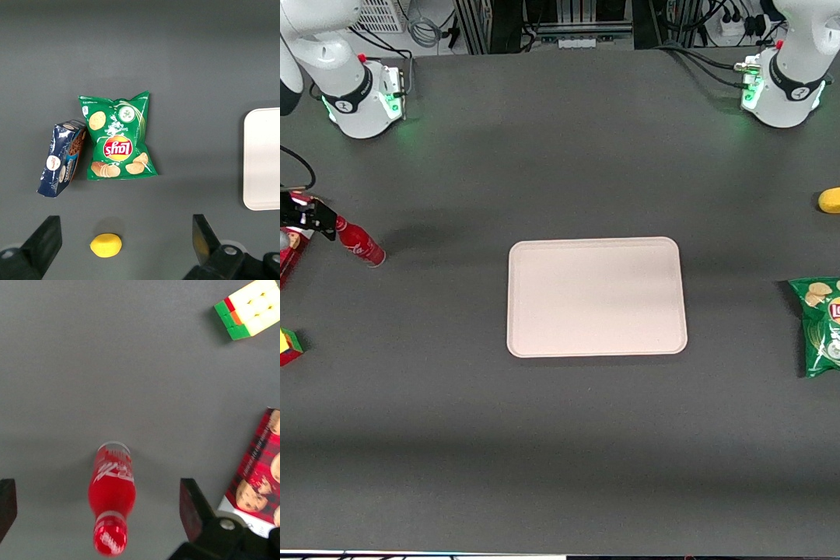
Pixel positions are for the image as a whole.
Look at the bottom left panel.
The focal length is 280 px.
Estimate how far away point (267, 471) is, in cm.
36.6
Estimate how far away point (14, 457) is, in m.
0.410
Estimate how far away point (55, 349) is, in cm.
39.4
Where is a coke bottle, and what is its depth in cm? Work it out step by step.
Location: (112, 505)
Opposite edges: (88, 495), (135, 503)
Span in the image = √((135 - 88)² + (503 - 495)²) = 48 px
Physical span ≈ 4.9 cm
Depth = focal length × physical span / span in the image = 280 × 4.9 / 48 = 28.6 cm
